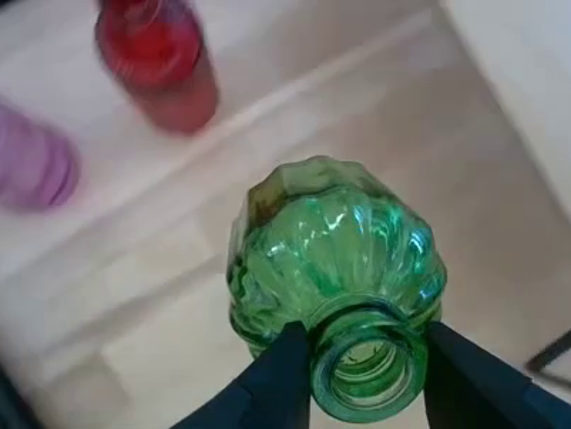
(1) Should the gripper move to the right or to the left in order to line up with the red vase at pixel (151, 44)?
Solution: left
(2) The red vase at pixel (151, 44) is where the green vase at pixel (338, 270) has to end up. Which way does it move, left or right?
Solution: left
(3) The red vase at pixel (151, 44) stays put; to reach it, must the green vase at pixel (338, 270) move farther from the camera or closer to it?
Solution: farther
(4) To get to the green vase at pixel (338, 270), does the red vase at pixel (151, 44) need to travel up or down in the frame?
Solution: down
